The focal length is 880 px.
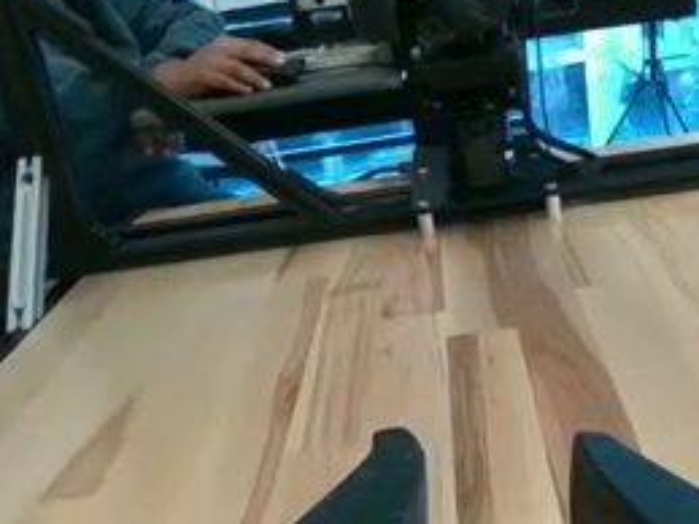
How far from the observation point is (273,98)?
1132 mm

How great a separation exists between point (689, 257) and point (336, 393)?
0.271 meters

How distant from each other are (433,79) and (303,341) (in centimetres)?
25.0

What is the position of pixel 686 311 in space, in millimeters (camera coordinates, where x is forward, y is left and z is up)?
(511, -204, -30)

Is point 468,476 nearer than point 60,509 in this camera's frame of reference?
Yes

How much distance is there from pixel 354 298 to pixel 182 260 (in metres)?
0.215

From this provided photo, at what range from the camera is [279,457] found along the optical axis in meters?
0.446

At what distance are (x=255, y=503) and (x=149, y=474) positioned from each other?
0.235ft

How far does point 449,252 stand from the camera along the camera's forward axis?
685 mm

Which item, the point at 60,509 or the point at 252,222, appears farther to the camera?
the point at 252,222

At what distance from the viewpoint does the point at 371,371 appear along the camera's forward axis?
0.516m

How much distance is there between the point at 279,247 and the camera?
2.513 ft

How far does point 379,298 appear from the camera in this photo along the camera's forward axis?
621 mm

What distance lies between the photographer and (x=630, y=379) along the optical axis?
17.83 inches

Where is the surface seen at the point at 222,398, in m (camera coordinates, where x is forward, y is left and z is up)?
(0.521, 0.074, -0.081)

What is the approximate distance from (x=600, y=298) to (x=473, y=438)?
0.174m

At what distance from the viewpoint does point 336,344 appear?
561mm

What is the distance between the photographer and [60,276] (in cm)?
78.7

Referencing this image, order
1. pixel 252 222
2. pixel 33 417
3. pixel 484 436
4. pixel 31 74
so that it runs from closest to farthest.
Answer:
pixel 484 436 → pixel 33 417 → pixel 31 74 → pixel 252 222

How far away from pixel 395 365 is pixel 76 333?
10.52 inches

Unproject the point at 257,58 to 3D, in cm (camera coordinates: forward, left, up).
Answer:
(120.8, 12.0, 27.2)

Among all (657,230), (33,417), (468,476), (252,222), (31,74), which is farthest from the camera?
(252,222)

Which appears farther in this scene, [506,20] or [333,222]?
[333,222]
